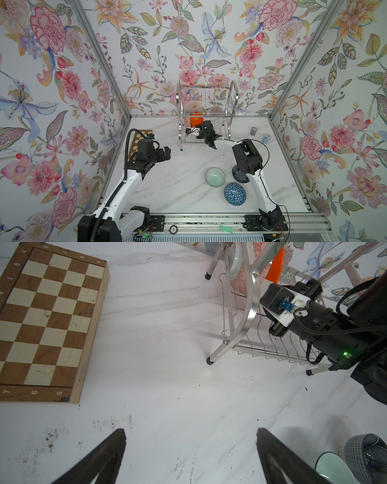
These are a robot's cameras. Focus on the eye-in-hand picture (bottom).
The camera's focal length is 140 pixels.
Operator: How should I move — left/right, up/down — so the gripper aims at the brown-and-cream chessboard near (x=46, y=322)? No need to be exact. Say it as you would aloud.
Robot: twenty-one centimetres left; five centimetres up
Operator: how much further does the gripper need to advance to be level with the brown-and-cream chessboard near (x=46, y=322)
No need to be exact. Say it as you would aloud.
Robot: fourteen centimetres
